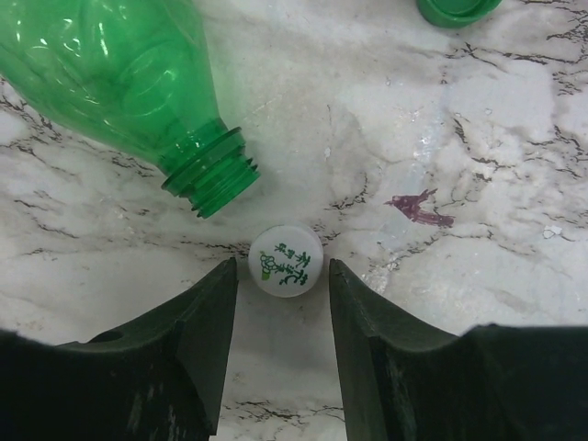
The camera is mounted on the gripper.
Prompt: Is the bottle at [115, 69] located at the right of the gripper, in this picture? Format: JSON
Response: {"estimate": false}

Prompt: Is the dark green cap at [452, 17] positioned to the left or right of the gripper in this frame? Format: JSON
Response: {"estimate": "right"}

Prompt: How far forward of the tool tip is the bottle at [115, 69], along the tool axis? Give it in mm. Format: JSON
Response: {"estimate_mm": 10}

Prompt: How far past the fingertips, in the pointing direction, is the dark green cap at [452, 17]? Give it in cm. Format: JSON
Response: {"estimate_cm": 5.7}

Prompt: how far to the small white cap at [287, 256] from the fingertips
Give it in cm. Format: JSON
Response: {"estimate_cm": 1.0}

